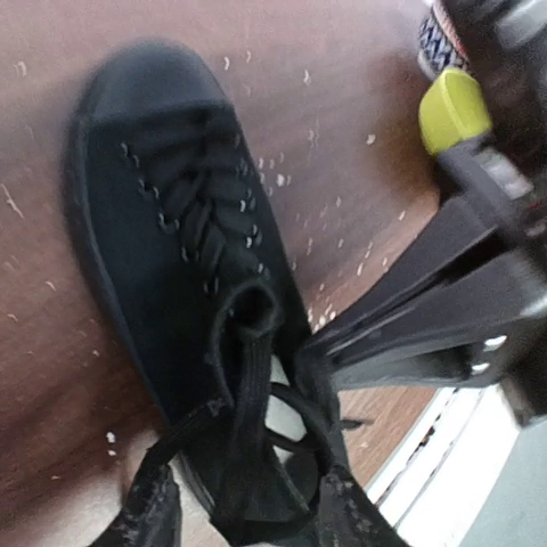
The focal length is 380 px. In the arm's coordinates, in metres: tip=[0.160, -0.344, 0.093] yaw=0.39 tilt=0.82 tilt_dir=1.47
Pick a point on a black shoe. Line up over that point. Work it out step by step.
Black shoe: at (174, 228)
Going straight down, the gripper lands at: (240, 479)
Offset right in the image ≈ -0.013 m
Offset up in the image ≈ 0.086 m
Image right, in the arm's axes = (cos(yaw), sin(yaw)) = (cos(0.39), sin(0.39)) = (0.925, 0.380)
Image up, in the arm's axes = (-sin(yaw), cos(yaw)) = (-0.380, 0.925)
Move = offset right × image right + offset up × image up = -0.013 × (0.925, 0.380) + 0.086 × (-0.380, 0.925) = (-0.045, 0.075) m
Goal = tip + move = (0.160, -0.344) + (-0.045, 0.075) = (0.115, -0.269) m
Distance to move = √((-0.045)² + 0.075²) = 0.087 m
Lined up to begin with (within 0.02 m)? 0.087 ≥ 0.02, so no
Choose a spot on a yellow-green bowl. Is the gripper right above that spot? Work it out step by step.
Yellow-green bowl: at (466, 108)
Going straight down, the gripper lands at: (240, 479)
Offset right in the image ≈ 0.258 m
Offset up in the image ≈ 0.278 m
Image right, in the arm's axes = (cos(yaw), sin(yaw)) = (cos(0.39), sin(0.39)) = (0.925, 0.380)
Image up, in the arm's axes = (-sin(yaw), cos(yaw)) = (-0.380, 0.925)
Move = offset right × image right + offset up × image up = 0.258 × (0.925, 0.380) + 0.278 × (-0.380, 0.925) = (0.133, 0.355) m
Goal = tip + move = (0.160, -0.344) + (0.133, 0.355) = (0.293, 0.011) m
Distance to move = √(0.133² + 0.355²) = 0.379 m
Lined up (within 0.02 m)? 0.379 ≥ 0.02, so no
